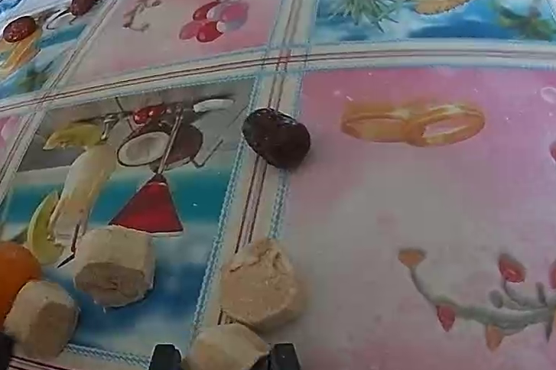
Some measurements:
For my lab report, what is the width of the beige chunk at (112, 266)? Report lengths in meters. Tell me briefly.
A grasp on the beige chunk at (112, 266) requires a jaw opening of about 0.025 metres.
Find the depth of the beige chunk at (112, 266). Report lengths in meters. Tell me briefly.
From the viewpoint of this photo, the beige chunk at (112, 266) is 0.141 metres away.
